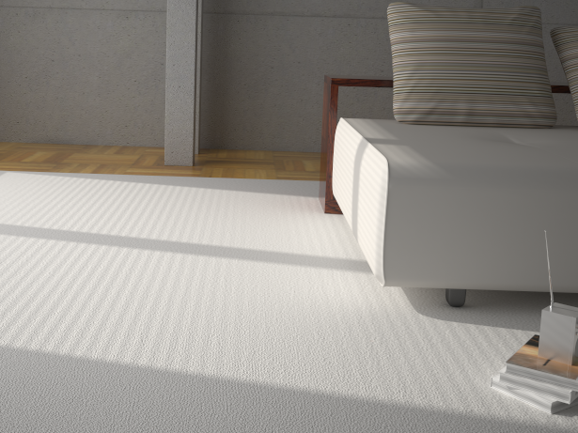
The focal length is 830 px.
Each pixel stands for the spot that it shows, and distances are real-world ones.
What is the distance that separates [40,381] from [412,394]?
0.98m

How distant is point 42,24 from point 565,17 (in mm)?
4153

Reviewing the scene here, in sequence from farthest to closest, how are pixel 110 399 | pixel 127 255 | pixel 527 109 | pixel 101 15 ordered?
pixel 101 15
pixel 527 109
pixel 127 255
pixel 110 399

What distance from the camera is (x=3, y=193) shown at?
4596mm

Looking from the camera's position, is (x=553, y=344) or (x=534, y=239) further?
(x=534, y=239)

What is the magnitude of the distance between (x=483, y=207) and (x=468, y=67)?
143 centimetres

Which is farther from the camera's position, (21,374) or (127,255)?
(127,255)

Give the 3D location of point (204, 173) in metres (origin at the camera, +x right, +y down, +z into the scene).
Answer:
(-0.57, -0.29, 5.53)

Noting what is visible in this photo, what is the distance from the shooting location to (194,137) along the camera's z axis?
5.81m

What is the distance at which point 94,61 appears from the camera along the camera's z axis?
653cm

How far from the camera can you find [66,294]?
290 cm

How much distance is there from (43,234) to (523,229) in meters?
2.09

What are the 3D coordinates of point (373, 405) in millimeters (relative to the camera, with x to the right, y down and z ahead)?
(213, 478, 2159)

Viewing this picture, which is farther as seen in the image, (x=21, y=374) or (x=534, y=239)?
(x=534, y=239)

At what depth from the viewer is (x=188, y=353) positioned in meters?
2.43

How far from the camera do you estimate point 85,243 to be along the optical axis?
3590 millimetres

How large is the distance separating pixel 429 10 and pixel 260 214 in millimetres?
1349

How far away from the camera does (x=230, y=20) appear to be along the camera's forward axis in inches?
256

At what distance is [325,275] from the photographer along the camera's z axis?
3.28m

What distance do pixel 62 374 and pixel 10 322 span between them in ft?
1.50

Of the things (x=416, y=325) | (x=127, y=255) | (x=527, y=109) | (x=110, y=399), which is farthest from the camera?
(x=527, y=109)

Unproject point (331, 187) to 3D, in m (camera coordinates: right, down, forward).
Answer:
(0.22, -0.16, 4.40)

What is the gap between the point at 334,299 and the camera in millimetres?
2996
